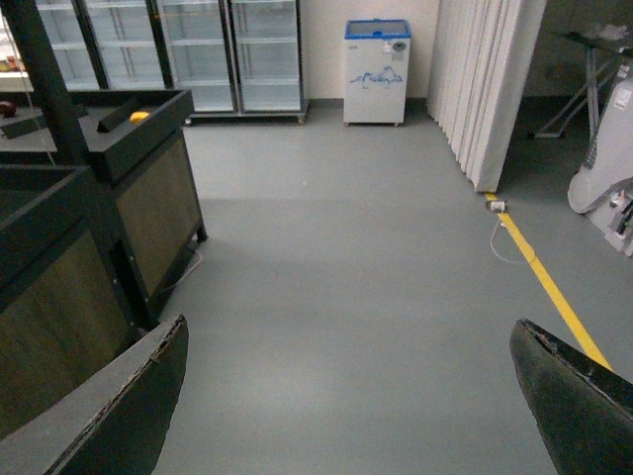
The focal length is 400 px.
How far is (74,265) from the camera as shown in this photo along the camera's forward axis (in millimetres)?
950

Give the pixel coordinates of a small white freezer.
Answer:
(376, 70)

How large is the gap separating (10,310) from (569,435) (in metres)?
0.96

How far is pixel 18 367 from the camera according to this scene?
789 millimetres

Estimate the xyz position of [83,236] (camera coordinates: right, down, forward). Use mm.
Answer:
(-588, -16, 985)

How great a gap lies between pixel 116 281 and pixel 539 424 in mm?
1217

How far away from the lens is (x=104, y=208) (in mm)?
1069

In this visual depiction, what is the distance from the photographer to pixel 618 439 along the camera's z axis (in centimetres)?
6.9

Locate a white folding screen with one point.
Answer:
(490, 88)

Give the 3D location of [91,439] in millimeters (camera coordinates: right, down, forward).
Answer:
(-37, 32, 64)

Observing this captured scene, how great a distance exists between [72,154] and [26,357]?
0.49 m

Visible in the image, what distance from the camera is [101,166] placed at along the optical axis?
105.3 cm

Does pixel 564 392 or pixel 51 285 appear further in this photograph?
pixel 51 285

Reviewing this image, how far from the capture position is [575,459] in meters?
0.08

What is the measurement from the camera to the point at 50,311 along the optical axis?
0.87 metres

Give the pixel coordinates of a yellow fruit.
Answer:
(140, 116)

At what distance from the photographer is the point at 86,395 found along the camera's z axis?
71 millimetres
